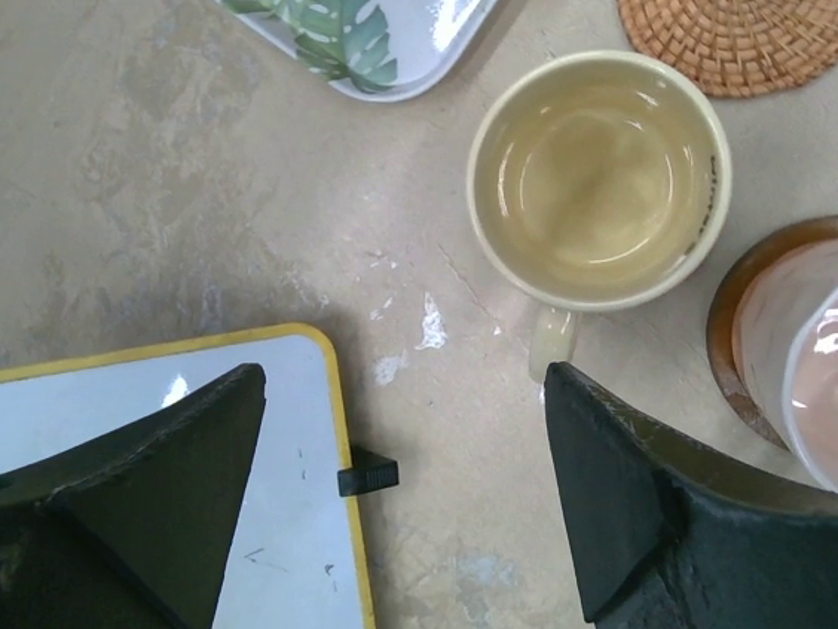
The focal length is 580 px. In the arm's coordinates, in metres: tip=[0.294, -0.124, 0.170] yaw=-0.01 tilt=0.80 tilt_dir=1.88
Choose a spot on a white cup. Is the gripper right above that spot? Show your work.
White cup: pixel (571, 289)
Going straight down, the gripper lands at: (506, 304)
Error right in the image ≈ 0.038 m
Error up in the image ≈ 0.016 m
Image right, in the arm's axes = (cos(yaw), sin(yaw)) = (cos(-0.01), sin(-0.01)) = (1.000, -0.010)
Image up, in the arm's axes = (-sin(yaw), cos(yaw)) = (0.010, 1.000)
Move = error right × image right + error up × image up = 0.038 × (1.000, -0.010) + 0.016 × (0.010, 1.000) = (0.038, 0.016) m
New position = tip + move = (0.294, -0.124) + (0.038, 0.016) = (0.332, -0.108) m
Length of the move = √(0.038² + 0.016²) = 0.041 m
Lined up (within 0.02 m)? 0.041 ≥ 0.02, so no
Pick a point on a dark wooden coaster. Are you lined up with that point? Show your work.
Dark wooden coaster: pixel (800, 235)
Going straight down, the gripper lands at: (506, 304)
Error right in the image ≈ 0.129 m
Error up in the image ≈ 0.036 m
Image right, in the arm's axes = (cos(yaw), sin(yaw)) = (cos(-0.01), sin(-0.01)) = (1.000, -0.010)
Image up, in the arm's axes = (-sin(yaw), cos(yaw)) = (0.010, 1.000)
Move = error right × image right + error up × image up = 0.129 × (1.000, -0.010) + 0.036 × (0.010, 1.000) = (0.129, 0.035) m
New position = tip + move = (0.294, -0.124) + (0.129, 0.035) = (0.423, -0.089) m
Length of the move = √(0.129² + 0.035²) = 0.134 m
Lined up (within 0.02 m)? 0.134 ≥ 0.02, so no
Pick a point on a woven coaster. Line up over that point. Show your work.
Woven coaster: pixel (749, 5)
Going straight down, the gripper lands at: (506, 304)
Error right in the image ≈ 0.105 m
Error up in the image ≈ 0.134 m
Image right, in the arm's axes = (cos(yaw), sin(yaw)) = (cos(-0.01), sin(-0.01)) = (1.000, -0.010)
Image up, in the arm's axes = (-sin(yaw), cos(yaw)) = (0.010, 1.000)
Move = error right × image right + error up × image up = 0.105 × (1.000, -0.010) + 0.134 × (0.010, 1.000) = (0.106, 0.133) m
New position = tip + move = (0.294, -0.124) + (0.106, 0.133) = (0.400, 0.009) m
Length of the move = √(0.106² + 0.133²) = 0.170 m
Already lined up (within 0.02 m)? 0.170 ≥ 0.02, so no
